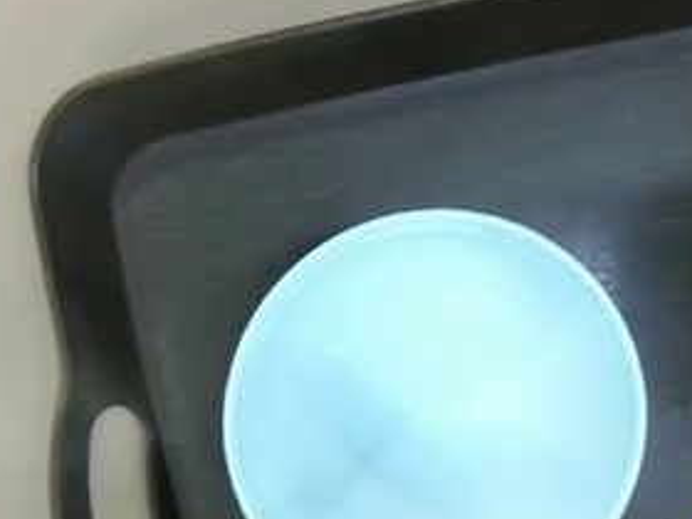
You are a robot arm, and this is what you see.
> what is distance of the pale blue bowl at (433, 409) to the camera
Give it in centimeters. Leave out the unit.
26.6
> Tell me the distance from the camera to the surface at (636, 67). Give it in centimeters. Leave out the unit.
29.8
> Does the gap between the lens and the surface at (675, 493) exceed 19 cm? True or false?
true
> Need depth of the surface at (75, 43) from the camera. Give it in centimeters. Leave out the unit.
28.4
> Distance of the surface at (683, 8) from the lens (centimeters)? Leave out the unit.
29.9
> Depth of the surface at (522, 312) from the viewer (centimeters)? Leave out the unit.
26.7
